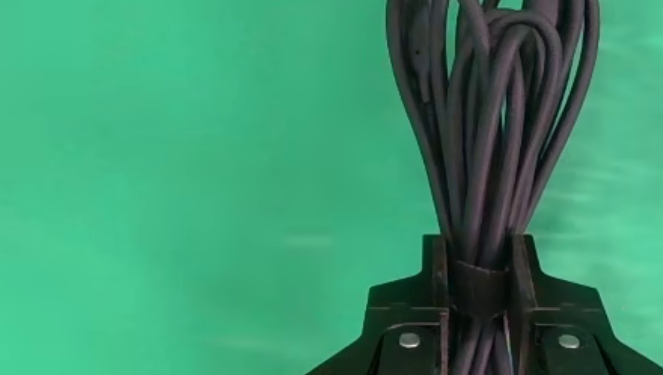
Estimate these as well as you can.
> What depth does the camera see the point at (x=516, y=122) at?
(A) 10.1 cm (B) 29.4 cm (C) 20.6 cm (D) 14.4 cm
D
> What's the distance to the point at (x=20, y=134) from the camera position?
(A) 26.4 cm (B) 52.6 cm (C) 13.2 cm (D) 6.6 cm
A
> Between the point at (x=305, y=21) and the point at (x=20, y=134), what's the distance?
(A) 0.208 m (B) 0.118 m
B
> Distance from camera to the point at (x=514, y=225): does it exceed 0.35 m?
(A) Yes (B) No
B
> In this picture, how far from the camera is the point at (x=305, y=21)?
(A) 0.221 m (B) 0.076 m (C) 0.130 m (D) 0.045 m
A
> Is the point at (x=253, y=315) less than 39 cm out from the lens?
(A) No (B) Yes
B
